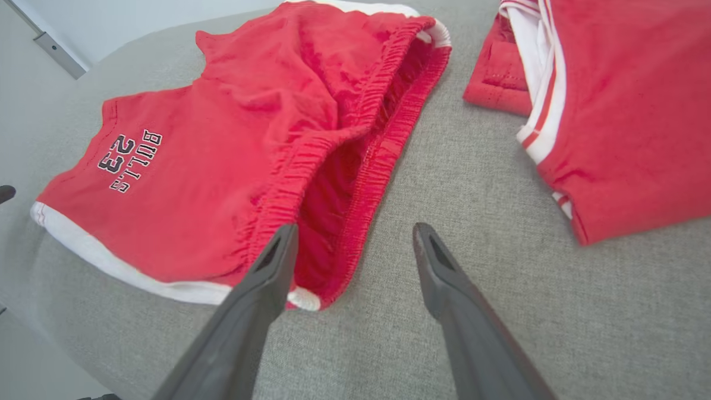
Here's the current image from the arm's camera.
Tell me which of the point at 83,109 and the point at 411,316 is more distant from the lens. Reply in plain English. Comparing the point at 411,316 and the point at 83,109, the more distant object is the point at 83,109.
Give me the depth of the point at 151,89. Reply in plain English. The distance from the camera to the point at 151,89 is 31.2 centimetres.
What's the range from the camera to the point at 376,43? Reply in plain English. The depth of the point at 376,43 is 20.1 centimetres.
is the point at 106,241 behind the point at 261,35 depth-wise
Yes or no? No
